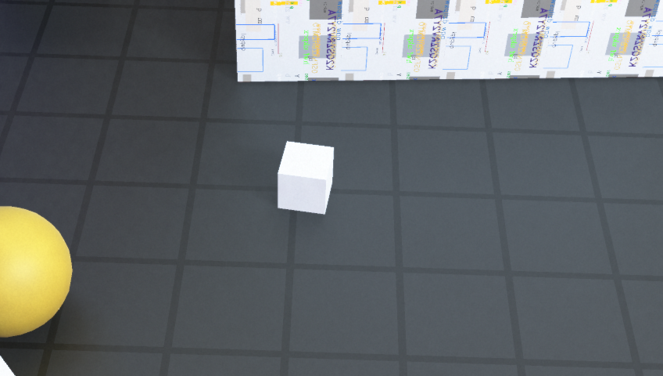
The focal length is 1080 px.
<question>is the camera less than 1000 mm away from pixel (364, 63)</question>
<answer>yes</answer>
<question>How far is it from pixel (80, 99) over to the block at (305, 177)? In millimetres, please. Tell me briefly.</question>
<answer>Best guess: 153 mm.</answer>
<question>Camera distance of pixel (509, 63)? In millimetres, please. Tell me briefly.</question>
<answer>I'd say 617 mm.</answer>
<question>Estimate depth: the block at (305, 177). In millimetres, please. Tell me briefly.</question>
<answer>I'd estimate 526 mm.</answer>
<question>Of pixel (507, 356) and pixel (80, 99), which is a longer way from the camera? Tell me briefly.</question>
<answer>Pixel (80, 99), by depth.</answer>
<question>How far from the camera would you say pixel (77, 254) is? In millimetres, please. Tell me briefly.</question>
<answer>About 516 mm from the camera.</answer>
